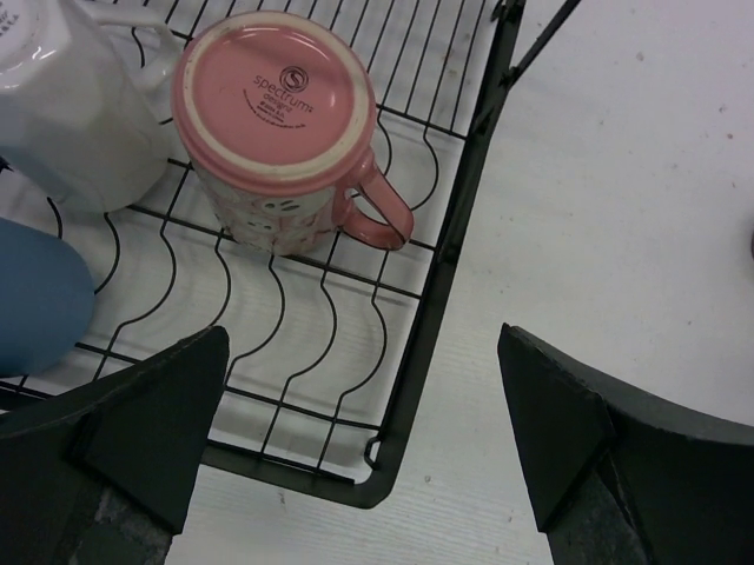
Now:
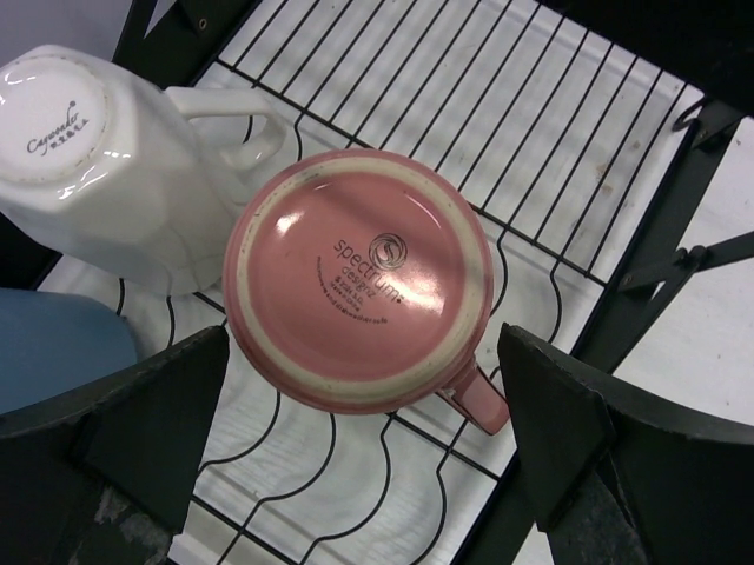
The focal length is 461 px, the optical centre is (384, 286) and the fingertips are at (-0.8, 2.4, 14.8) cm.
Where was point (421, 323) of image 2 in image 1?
[329, 122]
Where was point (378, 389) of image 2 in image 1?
[310, 166]
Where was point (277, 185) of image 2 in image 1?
[200, 39]
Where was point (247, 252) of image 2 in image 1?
[190, 88]
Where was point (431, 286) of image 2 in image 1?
[331, 98]
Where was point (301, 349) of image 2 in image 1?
[251, 153]
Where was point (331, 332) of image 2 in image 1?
[269, 136]
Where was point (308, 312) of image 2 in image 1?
[249, 126]
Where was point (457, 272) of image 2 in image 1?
[347, 85]
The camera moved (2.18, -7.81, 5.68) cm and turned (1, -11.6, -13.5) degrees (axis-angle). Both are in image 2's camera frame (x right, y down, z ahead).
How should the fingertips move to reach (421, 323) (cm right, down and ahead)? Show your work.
In image 1: (329, 122)
Lens distortion: small
Without the rotation = (329, 122) rotated by (-1, 11.6, 13.5) degrees = (461, 133)
Disparity in y = 133 − 323 = -190 px
Pixels from centre = 133 − 286 = -153 px
Depth = (focal length × move down − pixels from centre × move ahead) / disparity = (461 × (-7.81) − (-153) × 5.68) / (-190) = (-3600.41 − (-869.04)) / (-190) = -2731.37 / (-190) = 14.4 cm
Right of the camera = (x − centre x) × depth / focal length = (421 − 384) × 14.4 / 461 = 1.2 cm
Down from the camera = (y − centre y) × depth / focal length = (323 − 286) × 14.4 / 461 = 1.2 cm
Offset = (right, down, depth) − fingertips = (1.2, 1.2, 14.4) − (-0.8, 2.4, 14.8) = (2.0, -1.2, -0.4) cm
Would the fingertips close on that exact spot? maybe
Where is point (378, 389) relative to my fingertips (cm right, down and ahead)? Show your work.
In image 1: (310, 166)
Lens distortion: small
Without the rotation = (310, 166) rotated by (-1, 11.6, 13.5) degrees = (432, 172)
Disparity in y = 172 − 389 = -217 px
Pixels from centre = 172 − 286 = -114 px
Depth = (focal length × move down − pixels from centre × move ahead) / disparity = (461 × (-7.81) − (-114) × 5.68) / (-217) = (-3600.41 − (-647.52)) / (-217) = -2952.89 / (-217) = 13.6 cm
Right of the camera = (x − centre x) × depth / focal length = (378 − 384) × 13.6 / 461 = -0.2 cm
Down from the camera = (y − centre y) × depth / focal length = (389 − 286) × 13.6 / 461 = 3.0 cm
Offset = (right, down, depth) − fingertips = (-0.2, 3.0, 13.6) − (-0.8, 2.4, 14.8) = (0.6, 0.6, -1.2) cm
Would the fingertips close on that exact spot? yes
